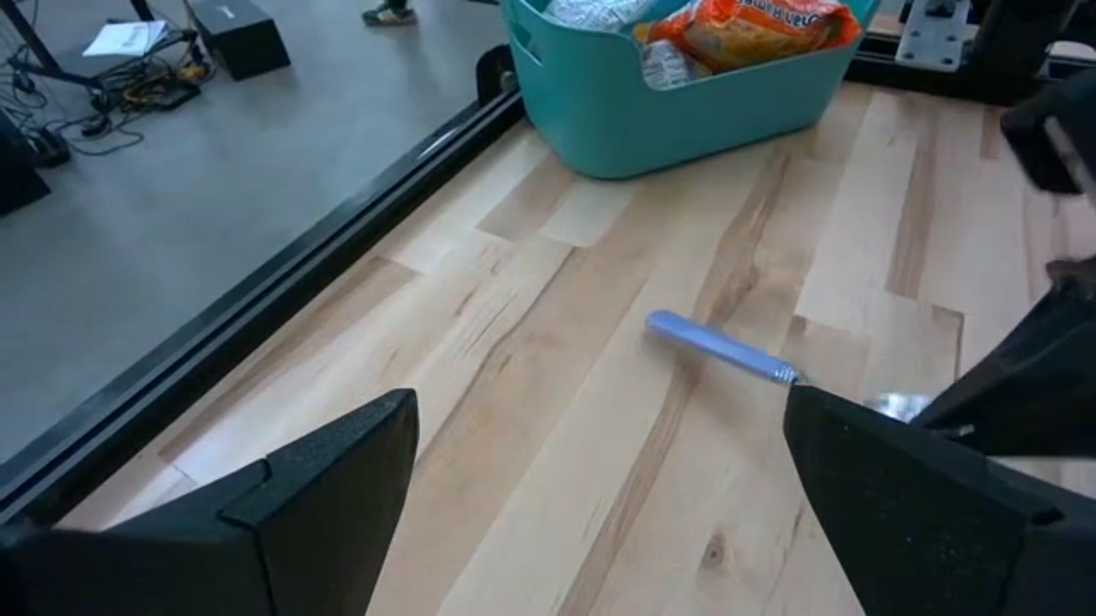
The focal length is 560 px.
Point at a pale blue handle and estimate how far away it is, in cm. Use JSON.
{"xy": [668, 324], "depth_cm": 31.3}
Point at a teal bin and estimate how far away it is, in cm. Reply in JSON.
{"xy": [622, 129], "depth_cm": 38.3}
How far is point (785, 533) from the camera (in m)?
0.241
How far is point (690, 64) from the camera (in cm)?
42.0
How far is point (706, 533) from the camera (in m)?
0.243
